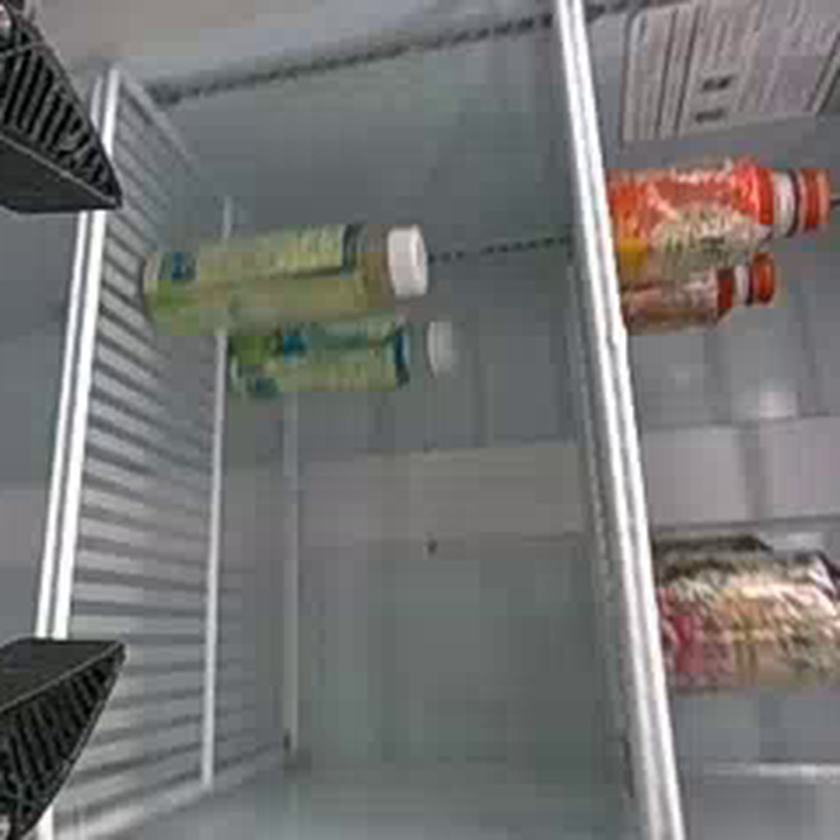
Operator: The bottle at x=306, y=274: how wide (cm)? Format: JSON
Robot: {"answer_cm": 5.8}
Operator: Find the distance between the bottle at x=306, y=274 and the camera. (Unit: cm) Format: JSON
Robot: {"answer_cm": 45.7}
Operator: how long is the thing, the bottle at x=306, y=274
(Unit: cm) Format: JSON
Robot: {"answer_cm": 17.8}
